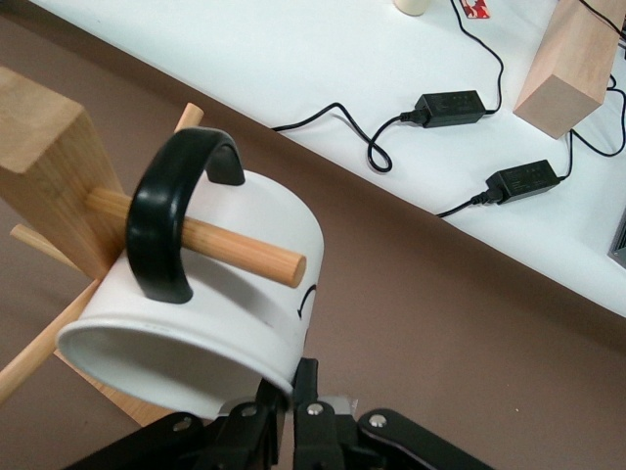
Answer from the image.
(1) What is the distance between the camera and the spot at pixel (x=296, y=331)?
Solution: 14.9 centimeters
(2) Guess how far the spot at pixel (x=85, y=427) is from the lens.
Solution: 34.7 centimeters
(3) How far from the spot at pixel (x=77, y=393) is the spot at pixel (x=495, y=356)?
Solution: 46.5 centimeters
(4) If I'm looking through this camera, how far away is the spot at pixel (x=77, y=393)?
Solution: 35.5 centimeters
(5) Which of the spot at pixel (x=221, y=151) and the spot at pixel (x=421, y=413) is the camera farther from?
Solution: The spot at pixel (x=421, y=413)
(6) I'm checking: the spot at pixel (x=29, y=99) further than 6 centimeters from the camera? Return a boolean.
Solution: True
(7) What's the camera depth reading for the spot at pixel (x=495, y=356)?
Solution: 47.1 centimeters
